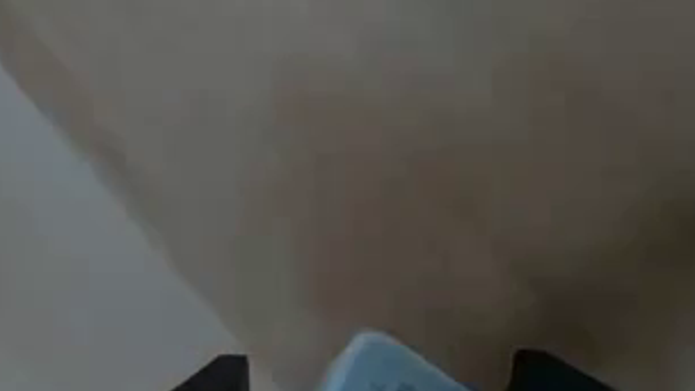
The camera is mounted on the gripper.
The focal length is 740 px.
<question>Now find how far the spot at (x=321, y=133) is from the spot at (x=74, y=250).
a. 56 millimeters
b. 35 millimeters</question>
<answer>a</answer>
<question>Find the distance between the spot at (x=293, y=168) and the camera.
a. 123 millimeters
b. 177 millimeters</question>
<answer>a</answer>
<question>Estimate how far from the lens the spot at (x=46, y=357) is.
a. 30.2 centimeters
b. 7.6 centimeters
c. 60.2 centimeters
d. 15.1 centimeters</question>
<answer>d</answer>
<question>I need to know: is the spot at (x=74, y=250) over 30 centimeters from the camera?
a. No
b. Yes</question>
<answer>a</answer>
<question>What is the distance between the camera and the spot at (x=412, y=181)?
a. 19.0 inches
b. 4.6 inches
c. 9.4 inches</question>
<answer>b</answer>
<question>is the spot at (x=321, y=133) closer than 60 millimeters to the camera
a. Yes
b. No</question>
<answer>b</answer>
